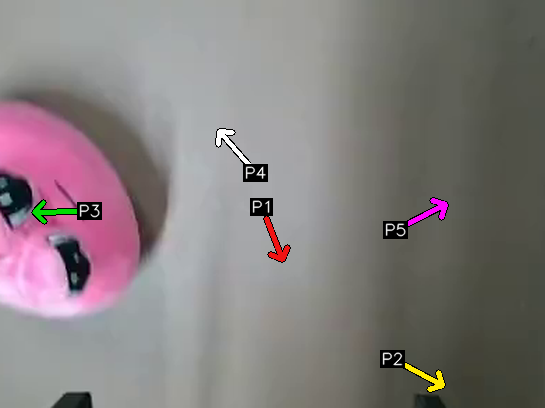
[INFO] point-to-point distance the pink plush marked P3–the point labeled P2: 44.7 cm
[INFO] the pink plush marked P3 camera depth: 38.5 cm
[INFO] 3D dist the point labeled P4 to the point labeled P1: 14.2 cm
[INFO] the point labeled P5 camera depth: 53.0 cm
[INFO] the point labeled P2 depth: 57.8 cm
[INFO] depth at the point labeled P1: 54.7 cm
